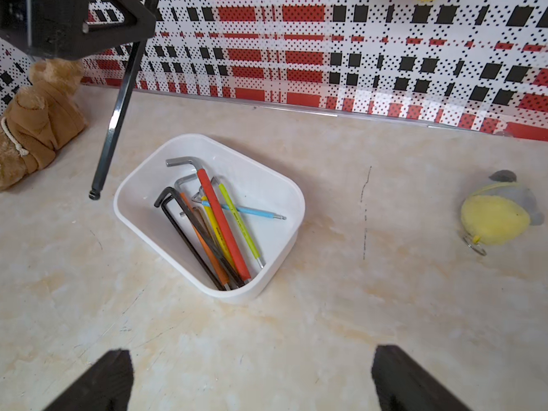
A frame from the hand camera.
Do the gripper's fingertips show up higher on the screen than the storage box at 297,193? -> No.
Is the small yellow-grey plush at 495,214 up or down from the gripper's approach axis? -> Down.
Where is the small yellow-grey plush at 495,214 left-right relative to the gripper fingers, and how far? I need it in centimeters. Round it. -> Right by 27 cm.
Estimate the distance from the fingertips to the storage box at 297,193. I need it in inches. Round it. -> 11 in.
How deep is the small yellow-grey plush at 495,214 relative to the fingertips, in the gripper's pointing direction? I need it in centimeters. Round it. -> 22 cm.
